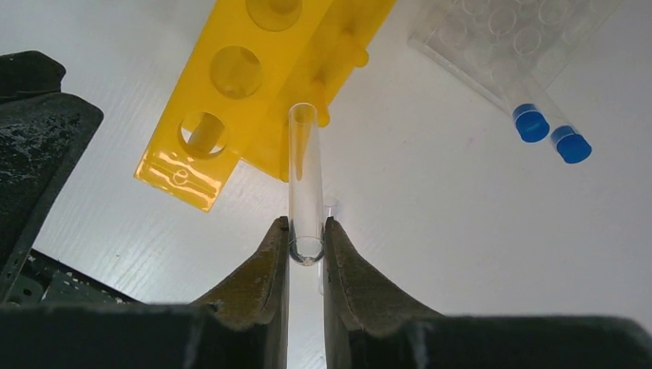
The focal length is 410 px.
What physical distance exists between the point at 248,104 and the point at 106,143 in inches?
5.88

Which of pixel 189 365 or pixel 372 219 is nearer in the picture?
pixel 189 365

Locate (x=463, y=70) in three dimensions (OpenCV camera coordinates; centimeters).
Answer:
(8.6, -7.2, 25.9)

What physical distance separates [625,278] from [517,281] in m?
0.091

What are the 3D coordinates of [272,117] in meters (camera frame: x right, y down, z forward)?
(-0.034, -0.042, 0.253)

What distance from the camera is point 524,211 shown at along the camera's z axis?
0.311m

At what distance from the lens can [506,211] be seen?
31.0cm

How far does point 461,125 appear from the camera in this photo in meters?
0.277

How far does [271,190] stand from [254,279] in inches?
8.03

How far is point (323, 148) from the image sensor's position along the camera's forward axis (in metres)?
0.279

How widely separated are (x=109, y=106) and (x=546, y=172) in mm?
302

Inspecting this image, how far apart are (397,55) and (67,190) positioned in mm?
245

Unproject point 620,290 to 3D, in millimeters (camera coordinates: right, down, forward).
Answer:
(247, 89, 351)

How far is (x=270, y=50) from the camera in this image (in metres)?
0.164

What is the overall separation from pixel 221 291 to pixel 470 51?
0.743 ft

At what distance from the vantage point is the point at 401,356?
3.9 centimetres

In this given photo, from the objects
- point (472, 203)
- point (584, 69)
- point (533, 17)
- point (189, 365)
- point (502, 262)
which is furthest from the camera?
point (502, 262)

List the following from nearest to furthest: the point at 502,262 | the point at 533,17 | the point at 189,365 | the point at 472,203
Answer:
the point at 189,365 < the point at 533,17 < the point at 472,203 < the point at 502,262

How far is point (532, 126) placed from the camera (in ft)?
0.630

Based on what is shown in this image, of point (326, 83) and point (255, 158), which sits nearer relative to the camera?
point (326, 83)

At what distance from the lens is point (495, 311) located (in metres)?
0.354

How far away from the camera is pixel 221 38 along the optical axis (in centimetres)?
16.1

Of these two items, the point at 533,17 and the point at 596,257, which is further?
the point at 596,257
